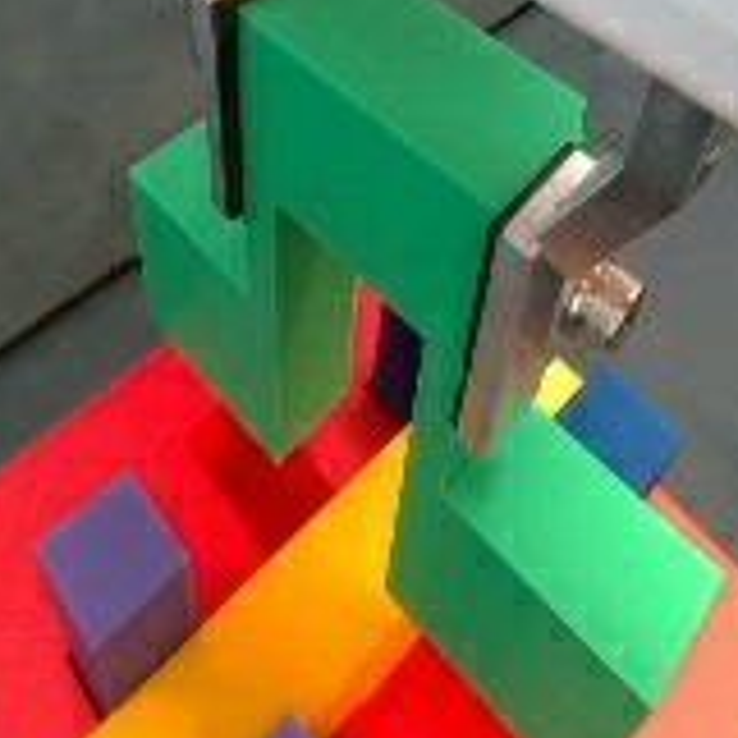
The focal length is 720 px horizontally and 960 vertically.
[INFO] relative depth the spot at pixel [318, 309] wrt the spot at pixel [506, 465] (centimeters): 2.8
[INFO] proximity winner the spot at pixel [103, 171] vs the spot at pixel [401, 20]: spot at pixel [401, 20]
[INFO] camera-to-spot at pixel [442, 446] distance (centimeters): 15.0
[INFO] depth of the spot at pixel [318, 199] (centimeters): 14.6
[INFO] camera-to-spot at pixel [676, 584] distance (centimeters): 15.1
